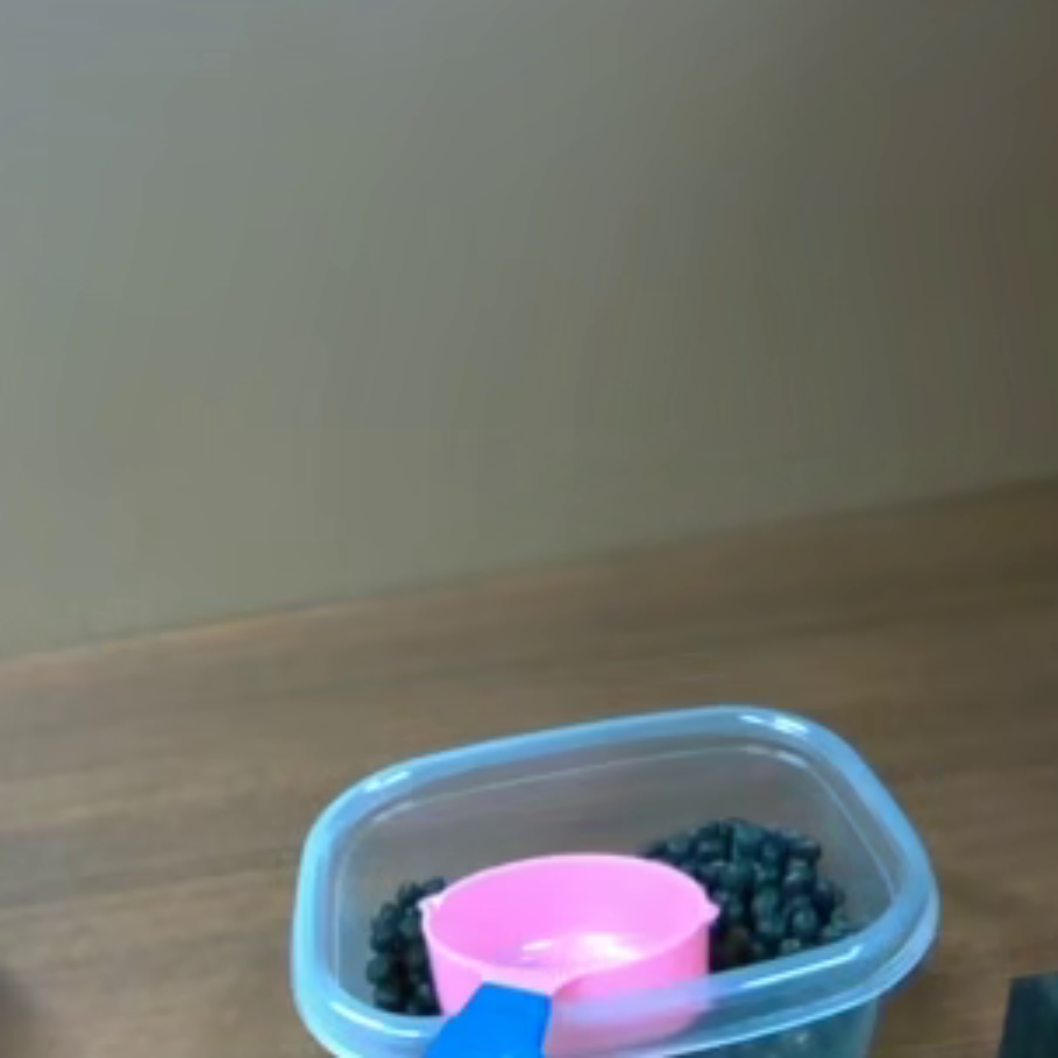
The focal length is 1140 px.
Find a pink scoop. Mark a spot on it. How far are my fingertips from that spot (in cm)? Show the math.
Where the fingertips would meet: at (482, 1024), depth: about 9.5 cm
Pink scoop: at (570, 927), depth: about 30.3 cm
Forward = object depth - fingertip depth = 30.3 - 9.5 = 20.8 cm
Right of the fingertips: about 2.3 cm
Down from the fingertips: about 5.0 cm
Total distance = sqrt(forward^2 + right^2 + down^2) = sqrt(20.8^2 + 2.3^2 + 5.0^2) = 21.5 cm
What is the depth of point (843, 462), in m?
0.641
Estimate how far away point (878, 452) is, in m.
0.640
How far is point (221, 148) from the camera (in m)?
0.539
